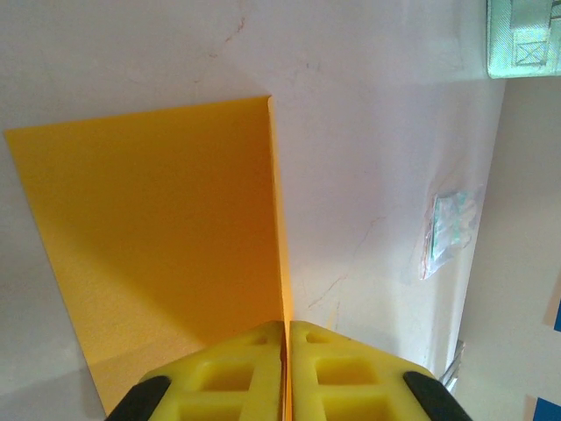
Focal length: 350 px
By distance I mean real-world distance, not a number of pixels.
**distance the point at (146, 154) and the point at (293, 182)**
about 8.0 centimeters

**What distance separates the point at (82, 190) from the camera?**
about 9.6 centimeters

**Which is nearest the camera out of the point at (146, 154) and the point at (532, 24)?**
the point at (146, 154)

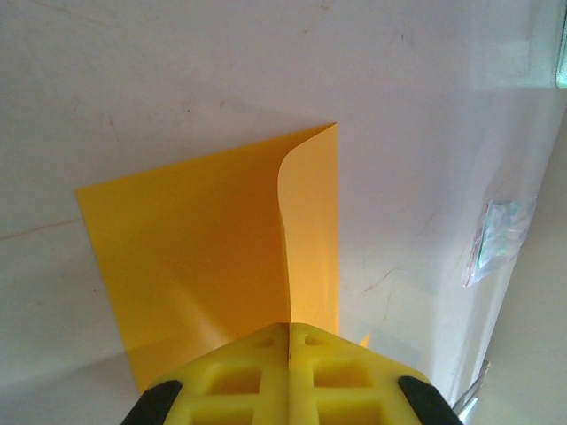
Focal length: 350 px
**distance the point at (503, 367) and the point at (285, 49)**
about 72.8 centimeters

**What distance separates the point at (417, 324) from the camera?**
about 28.2 centimeters

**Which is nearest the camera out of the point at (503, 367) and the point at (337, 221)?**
the point at (337, 221)

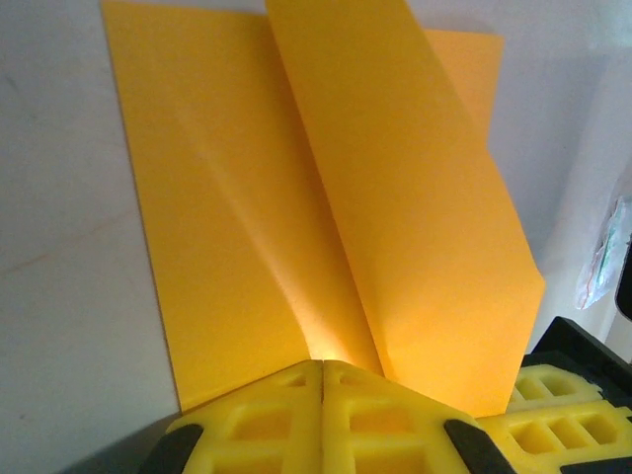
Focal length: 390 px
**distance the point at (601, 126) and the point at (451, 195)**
about 17.8 centimeters

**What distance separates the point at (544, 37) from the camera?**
about 12.5 centimeters

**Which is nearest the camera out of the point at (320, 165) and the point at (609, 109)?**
the point at (320, 165)

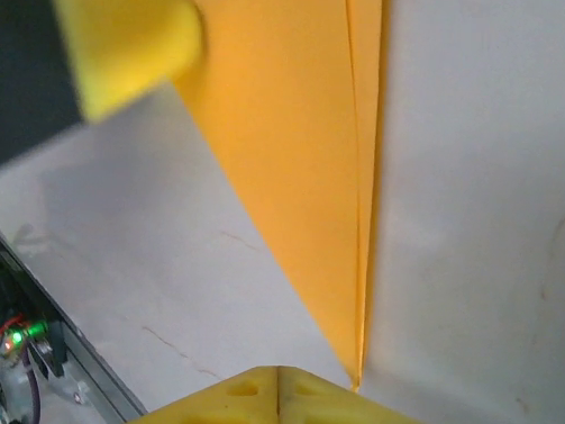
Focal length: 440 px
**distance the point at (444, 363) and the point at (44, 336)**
about 35.5 centimeters

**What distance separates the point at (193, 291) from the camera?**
about 17.0 centimeters

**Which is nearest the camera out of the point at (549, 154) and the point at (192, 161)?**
the point at (549, 154)

